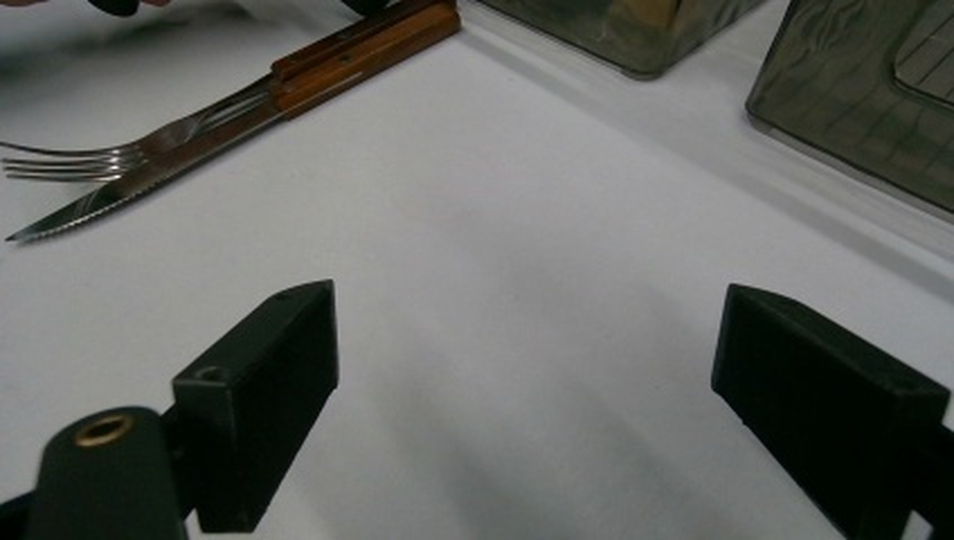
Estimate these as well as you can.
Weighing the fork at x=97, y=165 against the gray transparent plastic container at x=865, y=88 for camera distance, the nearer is the gray transparent plastic container.
